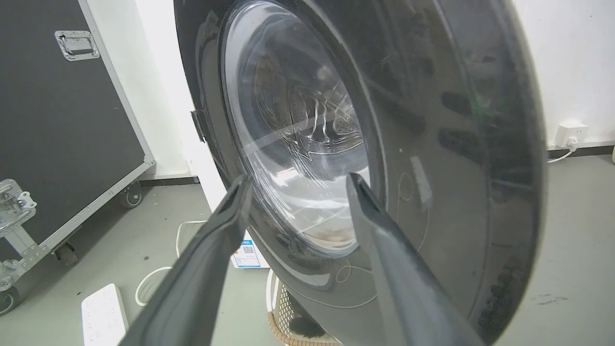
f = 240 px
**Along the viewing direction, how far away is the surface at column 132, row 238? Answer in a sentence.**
In this image, the depth of the surface at column 132, row 238 is roughly 35.9 in.

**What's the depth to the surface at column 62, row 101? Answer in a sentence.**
Relative to the camera, the surface at column 62, row 101 sits at a depth of 30.5 in.

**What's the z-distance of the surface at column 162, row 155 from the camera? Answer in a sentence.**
In this image, the depth of the surface at column 162, row 155 is roughly 46.5 in.

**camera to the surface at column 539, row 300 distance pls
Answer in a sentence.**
The range from the camera to the surface at column 539, row 300 is 19.9 in.

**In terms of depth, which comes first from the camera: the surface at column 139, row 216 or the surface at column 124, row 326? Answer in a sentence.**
Between the surface at column 139, row 216 and the surface at column 124, row 326, the one closer to the camera is the surface at column 124, row 326.

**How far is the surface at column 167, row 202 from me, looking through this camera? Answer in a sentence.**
The depth of the surface at column 167, row 202 is 43.9 in.

